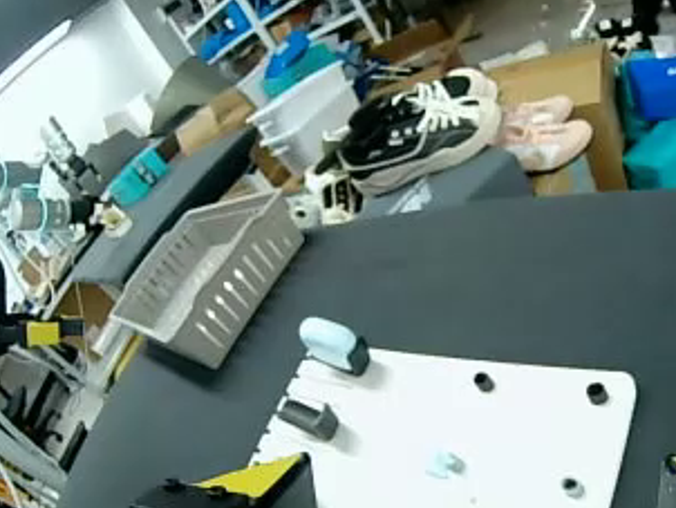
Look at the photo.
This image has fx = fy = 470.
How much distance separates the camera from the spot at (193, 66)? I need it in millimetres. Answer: about 4077 mm
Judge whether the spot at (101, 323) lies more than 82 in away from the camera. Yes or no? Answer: yes
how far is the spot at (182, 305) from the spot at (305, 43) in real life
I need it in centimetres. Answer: about 222.5 cm
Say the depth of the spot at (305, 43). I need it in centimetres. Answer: about 259.6 cm
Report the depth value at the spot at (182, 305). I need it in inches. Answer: about 31.1 in
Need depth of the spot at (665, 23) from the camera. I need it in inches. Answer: about 81.0 in
